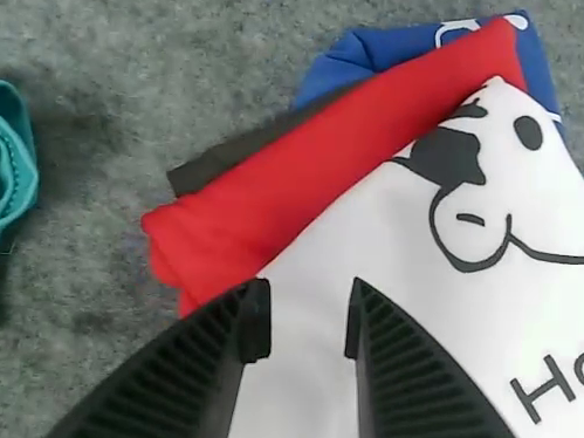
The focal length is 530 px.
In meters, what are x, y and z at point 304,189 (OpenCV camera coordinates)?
(0.004, -0.009, 0.167)

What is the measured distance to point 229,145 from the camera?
19.0cm

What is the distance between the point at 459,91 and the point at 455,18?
3.16 inches

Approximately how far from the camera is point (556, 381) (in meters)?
0.16

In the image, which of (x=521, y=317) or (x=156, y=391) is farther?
(x=521, y=317)

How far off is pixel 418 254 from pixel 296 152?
0.05 metres

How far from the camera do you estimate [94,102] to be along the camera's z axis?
8.14 inches

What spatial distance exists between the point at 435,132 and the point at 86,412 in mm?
121

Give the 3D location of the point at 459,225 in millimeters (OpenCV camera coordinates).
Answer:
(49, 2, 157)

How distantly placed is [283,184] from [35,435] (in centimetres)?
13.6

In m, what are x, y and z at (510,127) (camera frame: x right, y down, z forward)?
(0.066, -0.028, 0.160)

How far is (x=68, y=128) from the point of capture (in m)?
0.20

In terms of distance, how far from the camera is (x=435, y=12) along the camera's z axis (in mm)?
234

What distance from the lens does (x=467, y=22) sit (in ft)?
0.72

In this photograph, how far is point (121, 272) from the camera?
208mm

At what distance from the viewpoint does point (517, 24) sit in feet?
0.74

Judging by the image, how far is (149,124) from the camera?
8.27 inches

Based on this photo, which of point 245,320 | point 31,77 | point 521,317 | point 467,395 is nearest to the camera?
point 467,395

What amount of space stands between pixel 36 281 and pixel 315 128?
0.12 metres

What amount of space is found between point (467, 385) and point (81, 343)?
15.9 centimetres

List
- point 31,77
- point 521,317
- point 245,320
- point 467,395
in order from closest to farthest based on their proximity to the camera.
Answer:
point 467,395 → point 245,320 → point 521,317 → point 31,77

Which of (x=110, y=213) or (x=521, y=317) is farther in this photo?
(x=110, y=213)

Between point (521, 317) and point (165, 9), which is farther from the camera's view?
point (165, 9)
